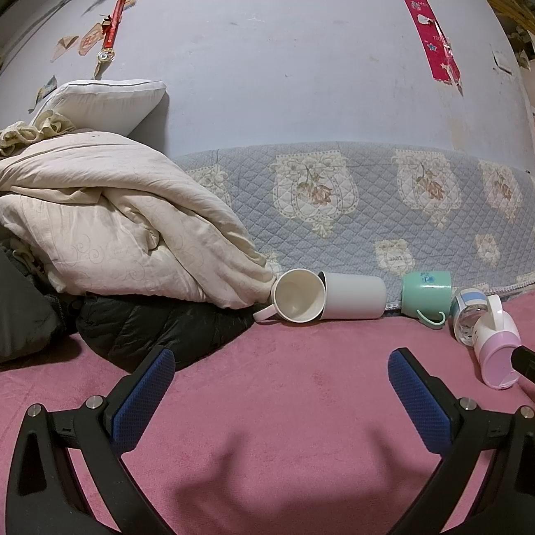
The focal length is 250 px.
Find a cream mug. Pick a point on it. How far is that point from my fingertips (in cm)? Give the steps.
Where the fingertips would meet: at (278, 341), depth: about 13.1 cm
Cream mug: at (299, 296), depth: about 39.4 cm
Ahead = object depth - fingertip depth = 39.4 - 13.1 = 26.3 cm
Right of the fingertips: about 3.3 cm
Down from the fingertips: about -0.3 cm
Distance = sqrt(ahead^2 + right^2 + down^2) = sqrt(26.3^2 + 3.3^2 + (-0.3)^2) = 26.5 cm
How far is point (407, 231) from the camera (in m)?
0.52
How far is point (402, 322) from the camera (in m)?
0.39
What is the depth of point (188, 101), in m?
0.57
